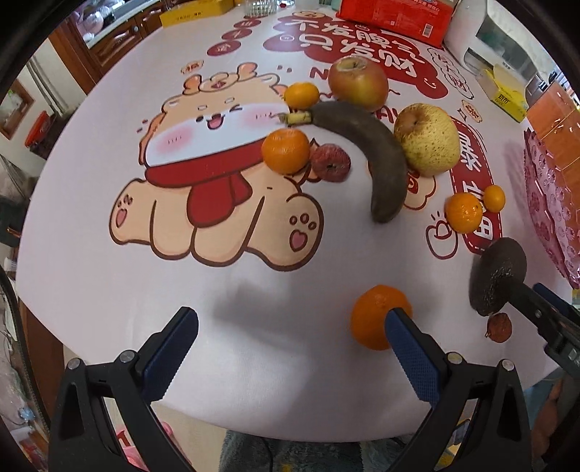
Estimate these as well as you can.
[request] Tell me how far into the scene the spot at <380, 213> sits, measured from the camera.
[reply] 6.5 inches
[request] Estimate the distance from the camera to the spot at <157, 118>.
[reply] 8.0 inches
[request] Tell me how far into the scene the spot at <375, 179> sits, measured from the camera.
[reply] 6.8 inches
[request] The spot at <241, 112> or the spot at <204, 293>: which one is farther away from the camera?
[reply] the spot at <241, 112>
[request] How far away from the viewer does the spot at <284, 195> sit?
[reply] 7.1 inches
